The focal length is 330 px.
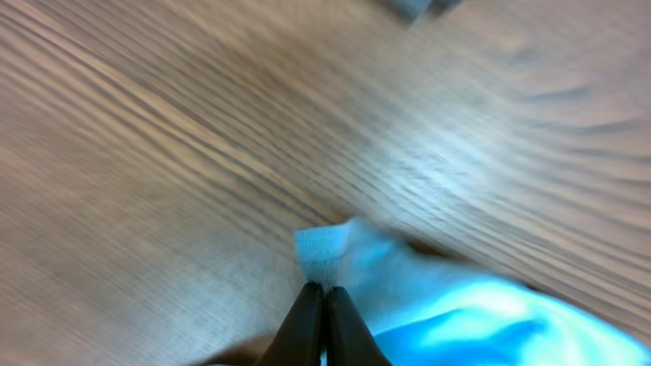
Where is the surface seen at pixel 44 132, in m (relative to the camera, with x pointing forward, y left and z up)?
(0.168, 0.145, 0.027)

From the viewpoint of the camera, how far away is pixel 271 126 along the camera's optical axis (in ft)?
0.546

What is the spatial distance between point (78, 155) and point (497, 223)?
21.9cm

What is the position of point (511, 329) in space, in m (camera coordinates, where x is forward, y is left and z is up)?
(0.174, -0.098, -0.078)

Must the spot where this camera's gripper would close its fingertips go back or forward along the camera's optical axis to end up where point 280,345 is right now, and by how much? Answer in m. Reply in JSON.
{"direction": "back", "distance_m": 0.034}

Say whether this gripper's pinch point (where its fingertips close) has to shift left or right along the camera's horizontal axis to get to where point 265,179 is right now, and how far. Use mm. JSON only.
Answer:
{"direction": "left", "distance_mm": 30}

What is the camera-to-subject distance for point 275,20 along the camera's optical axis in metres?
0.161

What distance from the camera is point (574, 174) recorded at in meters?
0.167

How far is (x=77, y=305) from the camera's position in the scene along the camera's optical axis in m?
0.177

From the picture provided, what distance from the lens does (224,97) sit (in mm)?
165

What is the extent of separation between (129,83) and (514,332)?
9.36 inches

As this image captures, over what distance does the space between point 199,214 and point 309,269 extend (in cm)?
6.4

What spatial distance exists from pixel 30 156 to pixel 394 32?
0.196 m

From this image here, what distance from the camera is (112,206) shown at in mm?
172

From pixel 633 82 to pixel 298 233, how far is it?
0.599 feet

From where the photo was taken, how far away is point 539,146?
0.543 ft

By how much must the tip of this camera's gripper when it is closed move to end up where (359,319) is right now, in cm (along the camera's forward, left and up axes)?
(-2.6, -0.8, 0.5)

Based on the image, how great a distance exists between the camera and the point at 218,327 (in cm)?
17.8

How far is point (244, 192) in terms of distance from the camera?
170 millimetres

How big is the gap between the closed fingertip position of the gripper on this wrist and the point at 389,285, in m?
0.084

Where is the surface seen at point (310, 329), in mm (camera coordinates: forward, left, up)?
(67, 3, -30)

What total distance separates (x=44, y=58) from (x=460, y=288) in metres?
0.241
